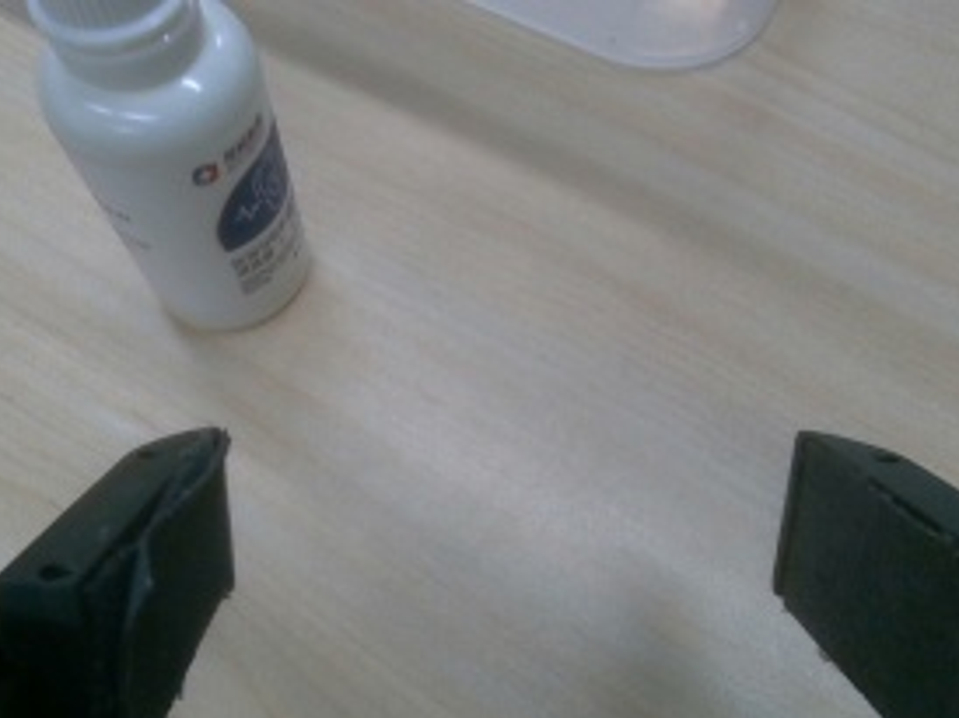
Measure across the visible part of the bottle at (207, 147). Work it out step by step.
Real size ≈ 2.9 cm
Endpoints: (80, 179), (277, 130)
Size in the image = √((277 − 80)² + (179 − 130)²) = 203 px
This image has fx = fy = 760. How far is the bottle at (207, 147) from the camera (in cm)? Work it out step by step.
Distance = focal length × real size / size in the image = 760 × 2.9 / 203 = 10.9 cm
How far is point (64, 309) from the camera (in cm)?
14.6
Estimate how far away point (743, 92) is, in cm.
16.6
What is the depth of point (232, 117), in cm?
10.2
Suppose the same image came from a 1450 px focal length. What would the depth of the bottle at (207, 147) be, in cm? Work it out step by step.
Distance = focal length × real size / size in the image = 1450 × 2.9 / 203 = 20.7 cm
